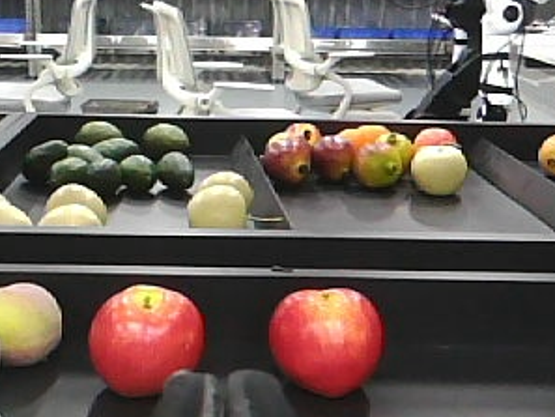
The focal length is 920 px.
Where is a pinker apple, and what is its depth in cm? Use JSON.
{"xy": [326, 331], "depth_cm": 75.8}
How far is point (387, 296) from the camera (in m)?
0.88
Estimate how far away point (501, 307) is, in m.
0.89
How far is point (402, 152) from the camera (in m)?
1.47
